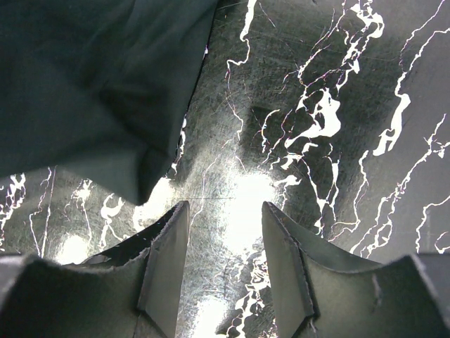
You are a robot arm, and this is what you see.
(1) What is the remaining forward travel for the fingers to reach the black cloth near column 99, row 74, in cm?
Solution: 17.2
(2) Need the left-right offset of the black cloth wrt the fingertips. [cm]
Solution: left 12.7
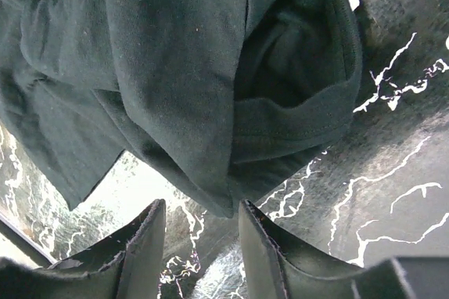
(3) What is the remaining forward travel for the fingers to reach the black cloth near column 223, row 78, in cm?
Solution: 3.5
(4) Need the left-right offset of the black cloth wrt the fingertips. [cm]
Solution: right 1.0
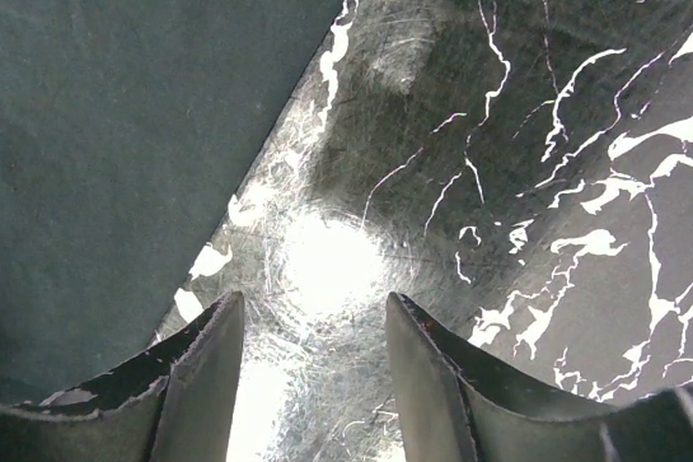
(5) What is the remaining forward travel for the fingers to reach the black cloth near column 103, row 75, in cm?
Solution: 9.6
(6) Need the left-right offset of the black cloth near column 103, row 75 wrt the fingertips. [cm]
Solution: left 8.4
